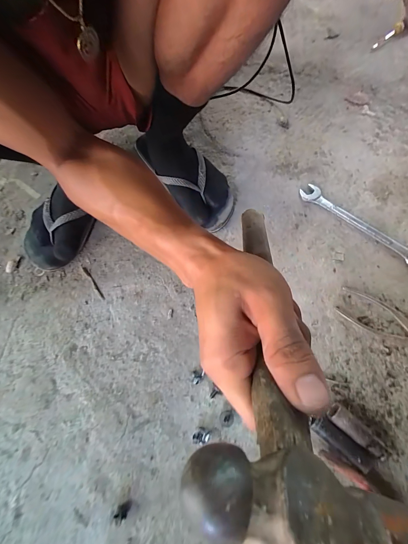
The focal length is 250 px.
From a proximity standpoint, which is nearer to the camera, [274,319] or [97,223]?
[274,319]

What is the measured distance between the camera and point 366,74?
0.59m

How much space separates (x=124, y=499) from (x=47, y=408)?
15.9 cm

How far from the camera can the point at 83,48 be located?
7.94 inches

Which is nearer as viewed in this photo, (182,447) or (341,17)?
(182,447)

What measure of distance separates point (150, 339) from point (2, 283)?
28.4cm

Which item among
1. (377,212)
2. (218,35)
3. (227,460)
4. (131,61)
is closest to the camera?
(227,460)

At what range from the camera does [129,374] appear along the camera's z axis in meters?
0.37

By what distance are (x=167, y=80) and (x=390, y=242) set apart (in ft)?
1.38

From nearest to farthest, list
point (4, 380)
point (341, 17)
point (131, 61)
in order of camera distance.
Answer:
1. point (131, 61)
2. point (4, 380)
3. point (341, 17)

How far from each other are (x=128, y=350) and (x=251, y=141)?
18.69 inches

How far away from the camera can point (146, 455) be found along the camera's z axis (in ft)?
1.09

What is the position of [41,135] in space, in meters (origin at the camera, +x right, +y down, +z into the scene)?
(-0.151, -0.126, 0.229)

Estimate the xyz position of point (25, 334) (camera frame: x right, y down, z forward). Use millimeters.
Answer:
(-287, 101, 396)

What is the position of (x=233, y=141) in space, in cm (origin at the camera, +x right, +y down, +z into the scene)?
(6.3, -27.5, 52.4)

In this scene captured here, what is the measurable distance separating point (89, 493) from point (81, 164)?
401mm

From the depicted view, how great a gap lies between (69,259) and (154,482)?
356 millimetres

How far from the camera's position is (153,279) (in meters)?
0.42

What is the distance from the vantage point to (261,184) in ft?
1.60

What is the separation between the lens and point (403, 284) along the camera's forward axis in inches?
15.74

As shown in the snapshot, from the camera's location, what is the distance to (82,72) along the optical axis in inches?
13.30

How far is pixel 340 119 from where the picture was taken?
536 mm
